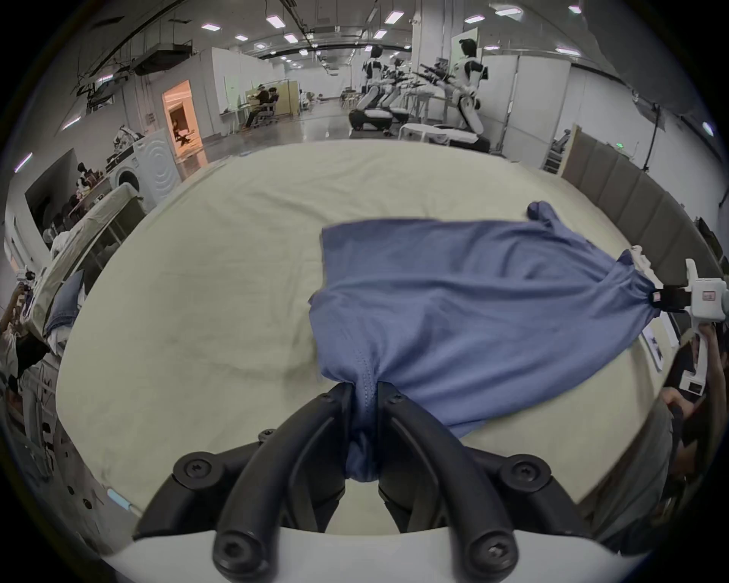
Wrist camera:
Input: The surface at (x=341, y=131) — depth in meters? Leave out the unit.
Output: 3.20
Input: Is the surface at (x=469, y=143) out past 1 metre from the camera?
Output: Yes.
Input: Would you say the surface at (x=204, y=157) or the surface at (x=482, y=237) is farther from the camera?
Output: surface at (x=204, y=157)
